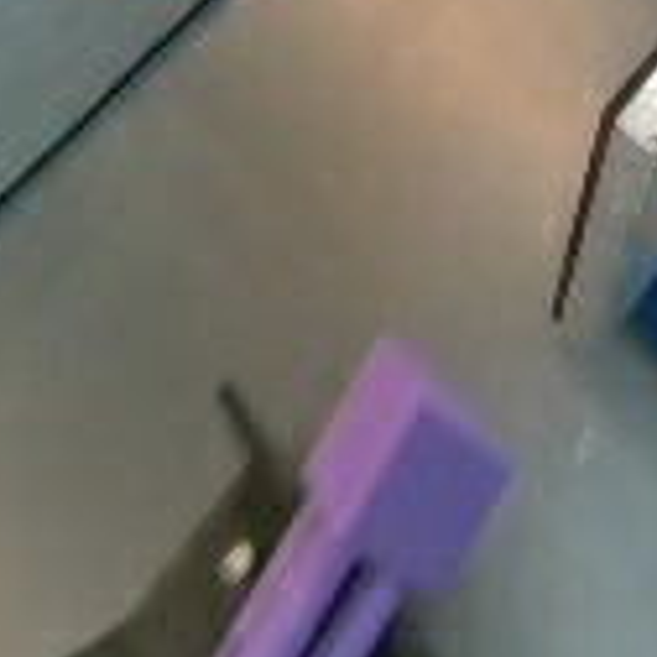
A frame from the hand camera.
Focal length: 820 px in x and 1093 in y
- What's the depth of the spot at pixel [430, 106] in this frame? (Unit: cm) Round it.
- 41 cm
- distance camera the spot at pixel [529, 612]
(Unit: cm) Round it.
- 34 cm
- Not the pixel distance, the real one: how far is the spot at pixel [440, 263] from the spot at pixel [273, 242]? (Unit: cm) Round it.
- 8 cm
- camera to the spot at pixel [534, 482] distance pls
(Unit: cm) Round it.
- 35 cm
- How far off is the spot at pixel [179, 341] from whoever took this picture? (Unit: cm) Round it.
- 38 cm
- How far into the scene is the spot at pixel [544, 508], counting from the camera? (Unit: cm) Round it.
- 35 cm
- what's the real distance the spot at pixel [179, 341] to the spot at pixel [534, 482]
(Unit: cm) Round it.
- 17 cm
